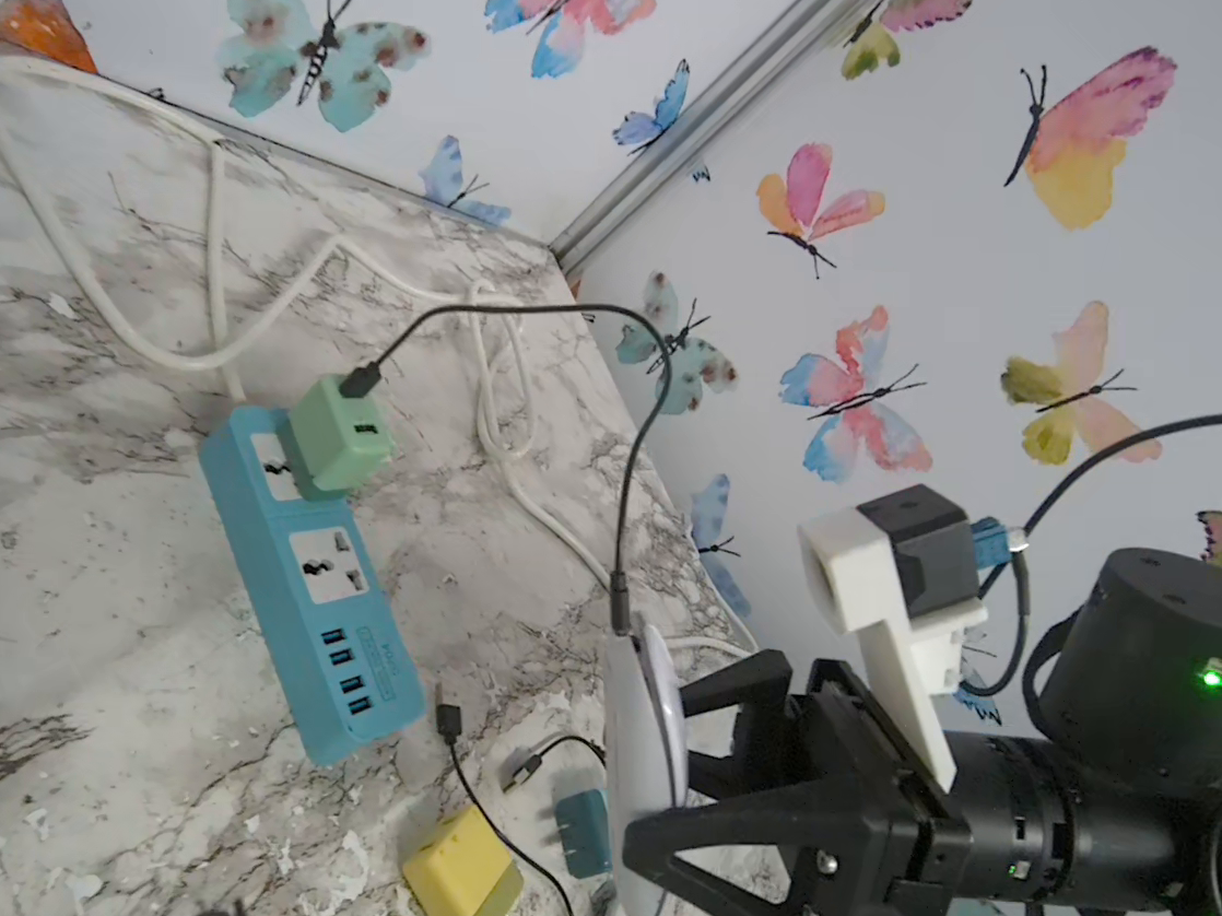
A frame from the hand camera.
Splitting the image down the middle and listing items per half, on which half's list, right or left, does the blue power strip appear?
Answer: left
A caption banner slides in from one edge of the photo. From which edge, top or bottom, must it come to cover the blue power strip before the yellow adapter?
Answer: top
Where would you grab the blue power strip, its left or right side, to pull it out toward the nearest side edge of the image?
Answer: left
